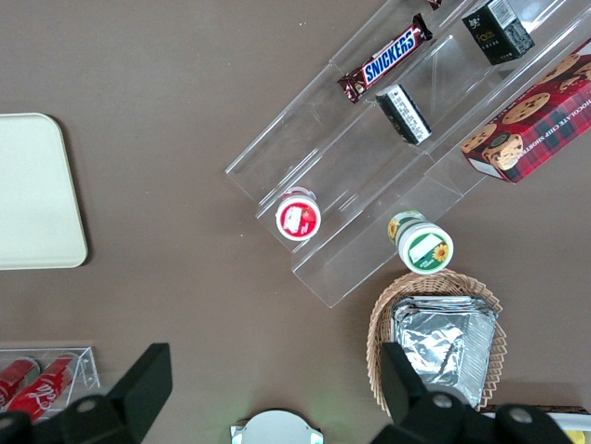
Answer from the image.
Q: What is the distance between the camera and the brown candy bar near column 385, row 59? Report lengths in millimetres. Format: JSON
A: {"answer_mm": 465}
Q: What is the distance between the camera and the surface at column 107, row 272? Report lengths in millimetres. Format: JSON
A: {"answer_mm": 648}
Q: What is the distance between the camera and the surface at column 227, row 322? Report lengths in millimetres. Format: JSON
A: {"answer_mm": 670}
Q: What is the distance between the camera and the surface at column 268, row 193? Report lengths in millimetres. Format: JSON
A: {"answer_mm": 597}
